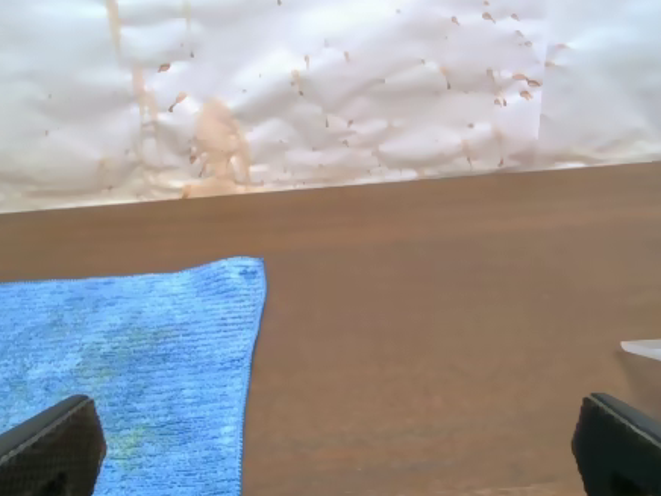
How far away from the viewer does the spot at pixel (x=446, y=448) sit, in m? 0.281
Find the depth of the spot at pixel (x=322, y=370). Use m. 0.342
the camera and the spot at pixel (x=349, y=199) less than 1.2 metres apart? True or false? True.
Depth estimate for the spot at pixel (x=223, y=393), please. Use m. 0.324
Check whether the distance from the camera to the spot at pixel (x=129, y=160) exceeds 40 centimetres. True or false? True.
